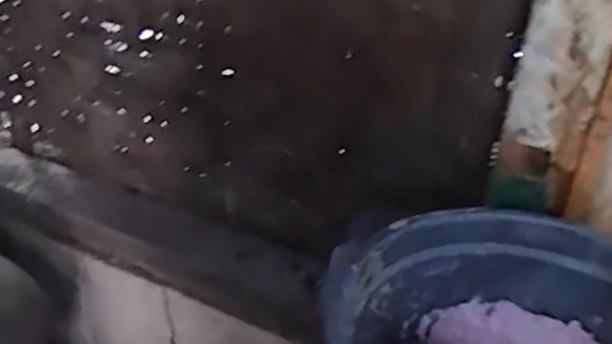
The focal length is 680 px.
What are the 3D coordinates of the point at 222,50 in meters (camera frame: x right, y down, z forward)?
(-0.128, -0.186, 1.031)

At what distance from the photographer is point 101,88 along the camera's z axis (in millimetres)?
1218

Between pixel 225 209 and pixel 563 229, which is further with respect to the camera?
pixel 225 209

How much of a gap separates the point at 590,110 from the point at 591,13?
0.100m

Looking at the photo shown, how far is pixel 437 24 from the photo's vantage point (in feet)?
2.815

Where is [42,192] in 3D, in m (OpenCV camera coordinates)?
(-0.492, 0.037, 1.262)

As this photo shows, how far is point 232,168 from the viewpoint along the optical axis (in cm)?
114.1

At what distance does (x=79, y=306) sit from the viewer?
4.531 ft

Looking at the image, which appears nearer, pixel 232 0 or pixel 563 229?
pixel 563 229

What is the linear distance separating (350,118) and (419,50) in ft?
0.516

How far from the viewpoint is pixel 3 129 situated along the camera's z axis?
4.555 feet

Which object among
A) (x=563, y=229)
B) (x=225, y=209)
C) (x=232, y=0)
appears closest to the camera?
(x=563, y=229)

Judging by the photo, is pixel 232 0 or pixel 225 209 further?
pixel 225 209

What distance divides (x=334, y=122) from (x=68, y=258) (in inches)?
25.97

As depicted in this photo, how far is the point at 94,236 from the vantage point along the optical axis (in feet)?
4.134

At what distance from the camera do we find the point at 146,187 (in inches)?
49.71

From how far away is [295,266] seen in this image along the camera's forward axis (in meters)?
1.119

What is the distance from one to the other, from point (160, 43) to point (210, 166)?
0.222 m

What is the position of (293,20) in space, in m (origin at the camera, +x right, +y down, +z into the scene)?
(-0.017, -0.217, 0.965)

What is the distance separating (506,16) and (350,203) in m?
0.374

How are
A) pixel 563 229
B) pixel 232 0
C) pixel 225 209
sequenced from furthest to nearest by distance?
pixel 225 209
pixel 232 0
pixel 563 229

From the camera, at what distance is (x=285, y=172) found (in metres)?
1.083

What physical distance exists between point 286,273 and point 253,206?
4.91 inches
